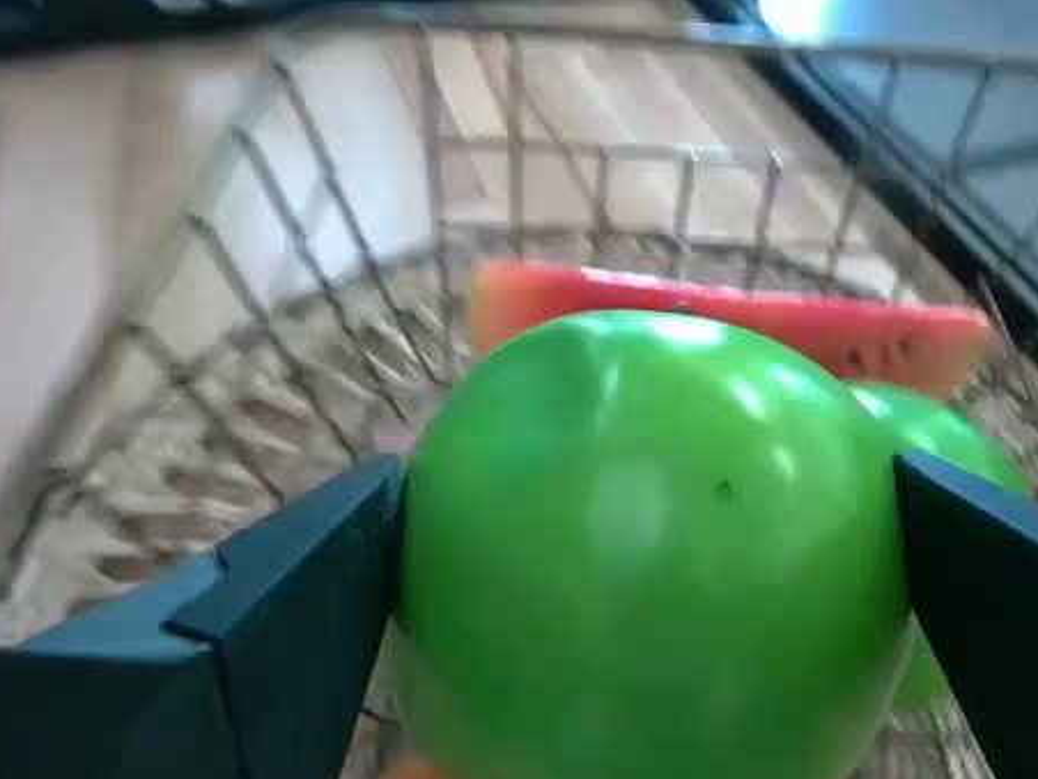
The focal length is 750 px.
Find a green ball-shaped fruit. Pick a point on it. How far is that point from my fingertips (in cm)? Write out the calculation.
Where the fingertips would meet: at (671, 502), depth: about 10.9 cm
Green ball-shaped fruit: at (653, 612), depth: about 8.0 cm
Ahead = object depth - fingertip depth = 8.0 - 10.9 = -2.9 cm
Right of the fingertips: about -0.5 cm
Down from the fingertips: about 0.7 cm
Total distance = sqrt(ahead^2 + right^2 + down^2) = sqrt((-2.9)^2 + (-0.5)^2 + 0.7^2) = 3.0 cm
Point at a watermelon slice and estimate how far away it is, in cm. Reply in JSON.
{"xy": [908, 345], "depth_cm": 18.7}
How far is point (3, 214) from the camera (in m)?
0.338
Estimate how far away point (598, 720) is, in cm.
8.1
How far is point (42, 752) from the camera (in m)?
0.044
